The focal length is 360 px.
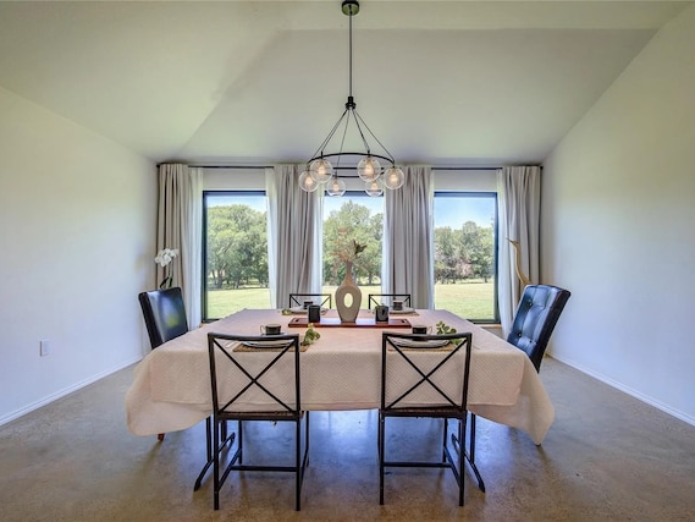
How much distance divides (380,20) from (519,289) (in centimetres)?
343

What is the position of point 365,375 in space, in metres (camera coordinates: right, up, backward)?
(0.10, -0.60, -1.86)

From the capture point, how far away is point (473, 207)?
15.9 ft

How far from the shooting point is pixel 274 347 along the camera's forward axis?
5.99 feet

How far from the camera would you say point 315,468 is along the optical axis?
213 centimetres

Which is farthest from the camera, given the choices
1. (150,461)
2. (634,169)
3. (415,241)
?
(415,241)

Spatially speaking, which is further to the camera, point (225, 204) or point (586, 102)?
point (225, 204)

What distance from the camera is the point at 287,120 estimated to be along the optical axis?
389 cm

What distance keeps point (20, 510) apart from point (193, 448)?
2.79 ft

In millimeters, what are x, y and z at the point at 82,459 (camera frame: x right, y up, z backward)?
(-1637, -1223, -2216)

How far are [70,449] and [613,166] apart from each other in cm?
502

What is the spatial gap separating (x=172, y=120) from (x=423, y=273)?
3.30 metres

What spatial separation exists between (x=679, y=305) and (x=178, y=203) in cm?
514

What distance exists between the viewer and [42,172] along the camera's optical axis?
2966 mm

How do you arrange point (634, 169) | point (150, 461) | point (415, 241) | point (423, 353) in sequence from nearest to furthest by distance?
point (423, 353) < point (150, 461) < point (634, 169) < point (415, 241)

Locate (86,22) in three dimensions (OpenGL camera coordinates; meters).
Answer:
(-1.75, 1.60, -2.41)

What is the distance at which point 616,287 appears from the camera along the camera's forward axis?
345cm

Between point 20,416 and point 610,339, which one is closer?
point 20,416

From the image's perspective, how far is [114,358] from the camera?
382 cm

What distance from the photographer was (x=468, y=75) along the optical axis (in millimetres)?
3366

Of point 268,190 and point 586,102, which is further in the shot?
point 268,190

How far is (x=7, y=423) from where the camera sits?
8.64 ft

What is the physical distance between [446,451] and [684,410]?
2093mm
